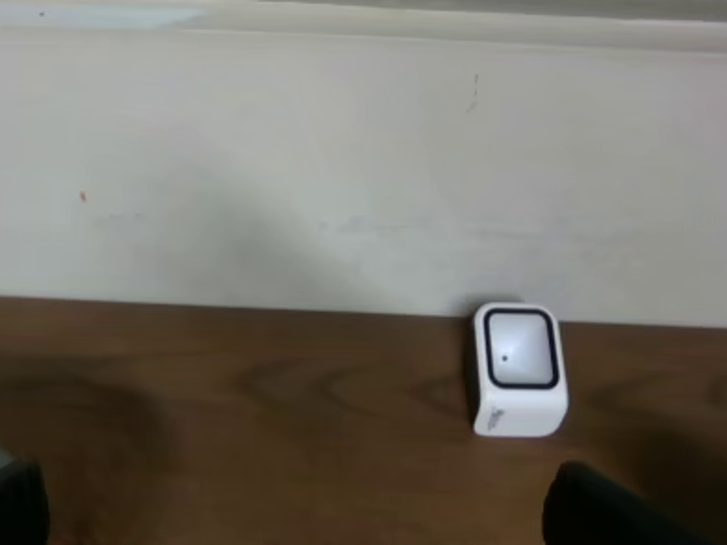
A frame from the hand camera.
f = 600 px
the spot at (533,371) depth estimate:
628 millimetres.
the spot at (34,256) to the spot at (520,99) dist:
532 millimetres.
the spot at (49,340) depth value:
663 millimetres.
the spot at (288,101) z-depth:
510 millimetres.
